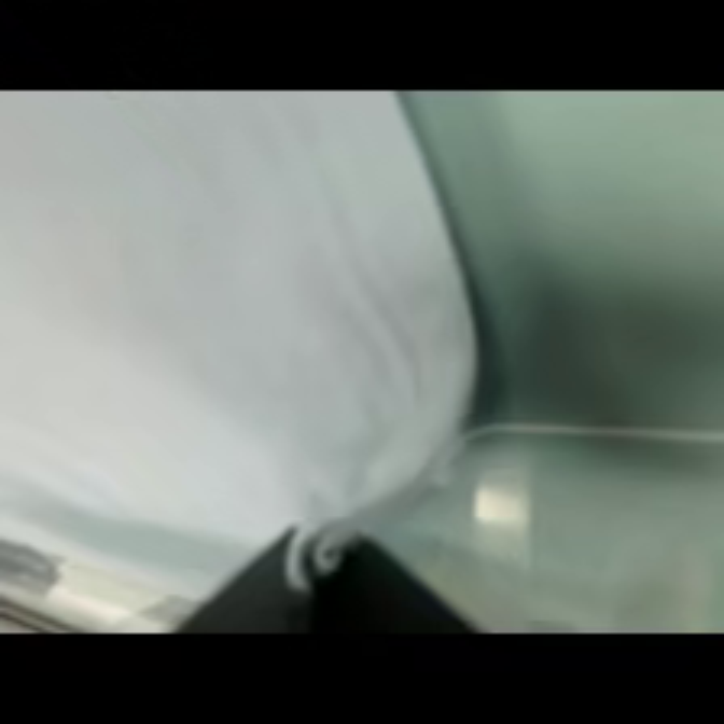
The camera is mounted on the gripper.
The camera depth at pixel column 266, row 583 is 6.0 inches.
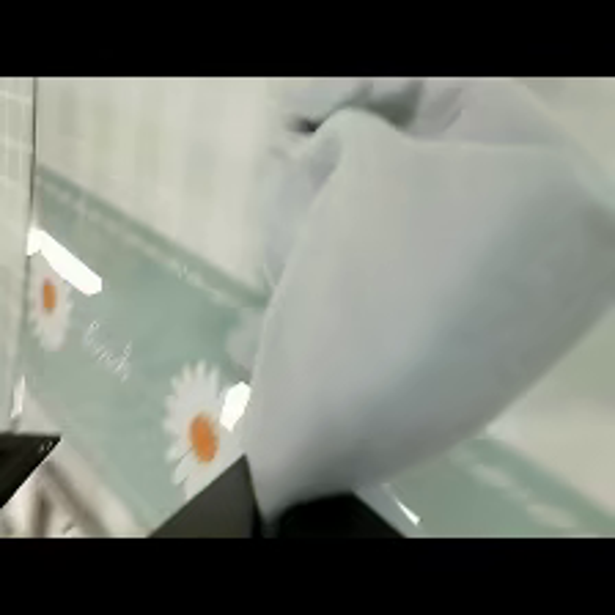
The camera depth at pixel column 259, row 303 is 18.2 inches.
